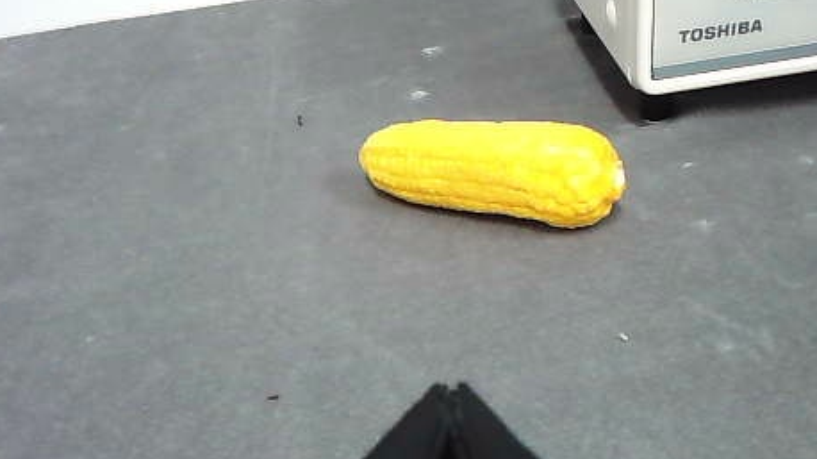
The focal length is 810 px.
> I'm curious how wide the yellow ridged corn cob is. Use cm. Return JSON.
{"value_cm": 4.1}
> How long is the yellow ridged corn cob, in cm? Return JSON.
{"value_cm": 13.0}
